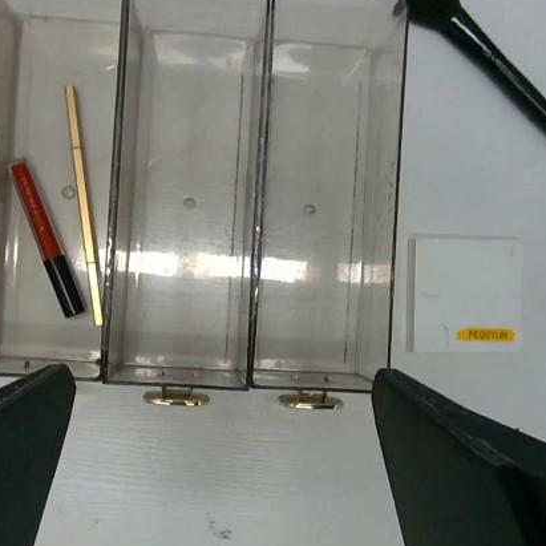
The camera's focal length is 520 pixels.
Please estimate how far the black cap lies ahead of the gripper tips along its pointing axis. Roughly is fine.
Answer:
15 centimeters
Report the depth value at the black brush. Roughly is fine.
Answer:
34 centimeters
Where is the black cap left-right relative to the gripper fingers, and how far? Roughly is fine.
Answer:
Left 11 centimeters
